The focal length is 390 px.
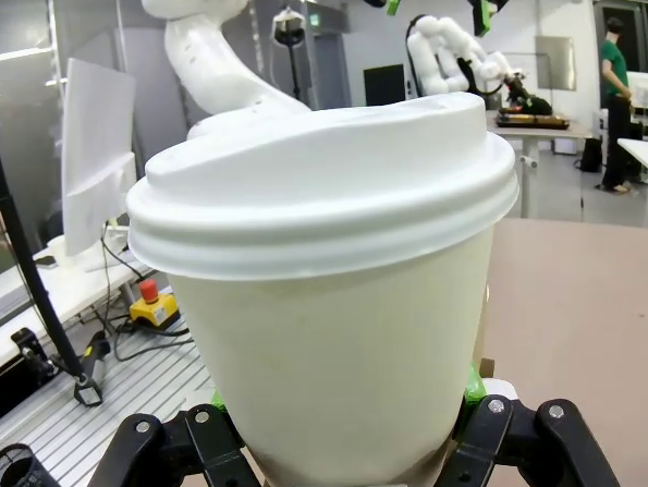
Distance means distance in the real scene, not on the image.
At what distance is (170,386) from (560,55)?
6.054 metres

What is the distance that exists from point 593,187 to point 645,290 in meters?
3.736

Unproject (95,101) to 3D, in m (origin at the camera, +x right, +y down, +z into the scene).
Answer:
(-0.488, -0.304, 0.714)

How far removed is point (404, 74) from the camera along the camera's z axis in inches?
102.15

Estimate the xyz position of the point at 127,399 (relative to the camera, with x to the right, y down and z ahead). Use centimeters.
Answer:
(-33.6, 26.6, 58.7)

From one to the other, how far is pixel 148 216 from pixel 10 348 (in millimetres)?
790

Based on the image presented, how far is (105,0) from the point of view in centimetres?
284.7

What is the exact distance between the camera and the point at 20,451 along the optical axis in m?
0.349

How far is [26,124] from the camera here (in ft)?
8.082

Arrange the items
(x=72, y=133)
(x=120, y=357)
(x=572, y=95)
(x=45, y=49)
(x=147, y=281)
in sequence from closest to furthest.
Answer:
(x=72, y=133) → (x=120, y=357) → (x=147, y=281) → (x=45, y=49) → (x=572, y=95)

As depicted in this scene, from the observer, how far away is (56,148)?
8.962 ft

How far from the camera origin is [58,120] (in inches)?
106.86

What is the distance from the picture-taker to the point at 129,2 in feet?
9.975

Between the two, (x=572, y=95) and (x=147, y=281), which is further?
(x=572, y=95)

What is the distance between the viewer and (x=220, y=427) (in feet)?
0.301

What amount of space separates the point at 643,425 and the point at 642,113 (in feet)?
16.444

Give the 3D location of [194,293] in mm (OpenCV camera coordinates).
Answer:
(-23, 9, 67)

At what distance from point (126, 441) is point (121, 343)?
2.567ft

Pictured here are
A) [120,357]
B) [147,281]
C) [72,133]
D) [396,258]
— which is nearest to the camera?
[396,258]

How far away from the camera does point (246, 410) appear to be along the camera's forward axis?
3.20 inches

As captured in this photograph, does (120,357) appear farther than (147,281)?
No

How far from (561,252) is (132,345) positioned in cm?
82.0

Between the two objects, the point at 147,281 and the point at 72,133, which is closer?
the point at 72,133
